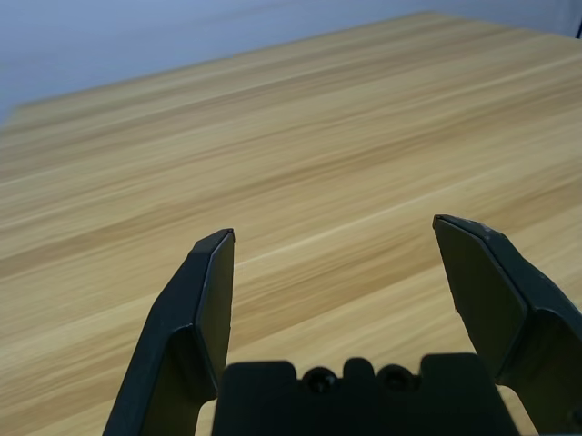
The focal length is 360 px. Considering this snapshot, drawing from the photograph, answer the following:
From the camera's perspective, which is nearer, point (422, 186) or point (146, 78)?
point (422, 186)

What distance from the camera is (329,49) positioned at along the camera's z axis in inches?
26.71

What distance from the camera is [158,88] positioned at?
24.61 inches

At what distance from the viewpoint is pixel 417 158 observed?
37.3cm

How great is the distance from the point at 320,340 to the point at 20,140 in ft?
1.787

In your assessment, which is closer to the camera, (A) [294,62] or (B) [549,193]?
(B) [549,193]

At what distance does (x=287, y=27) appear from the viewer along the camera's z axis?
29.01 inches

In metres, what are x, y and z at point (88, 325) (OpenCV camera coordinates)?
(-0.147, 0.078, 0.260)

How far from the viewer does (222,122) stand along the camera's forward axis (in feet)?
1.611

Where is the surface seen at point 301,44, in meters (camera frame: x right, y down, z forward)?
(0.021, -0.355, 0.727)

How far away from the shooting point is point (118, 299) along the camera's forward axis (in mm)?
276

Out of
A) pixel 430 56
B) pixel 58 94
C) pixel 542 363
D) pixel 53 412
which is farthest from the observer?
pixel 58 94

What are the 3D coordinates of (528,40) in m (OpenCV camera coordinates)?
(0.394, -0.297, 0.594)

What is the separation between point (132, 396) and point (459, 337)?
206mm

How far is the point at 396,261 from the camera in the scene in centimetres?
27.1

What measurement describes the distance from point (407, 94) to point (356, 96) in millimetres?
70

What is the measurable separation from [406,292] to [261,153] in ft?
0.791

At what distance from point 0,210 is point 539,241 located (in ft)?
1.708

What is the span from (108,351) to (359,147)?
30.7 centimetres

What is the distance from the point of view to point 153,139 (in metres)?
0.476

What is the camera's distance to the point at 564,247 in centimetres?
26.2

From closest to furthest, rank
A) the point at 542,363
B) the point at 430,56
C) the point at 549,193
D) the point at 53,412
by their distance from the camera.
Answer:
the point at 542,363, the point at 53,412, the point at 549,193, the point at 430,56

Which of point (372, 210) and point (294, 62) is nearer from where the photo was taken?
point (372, 210)
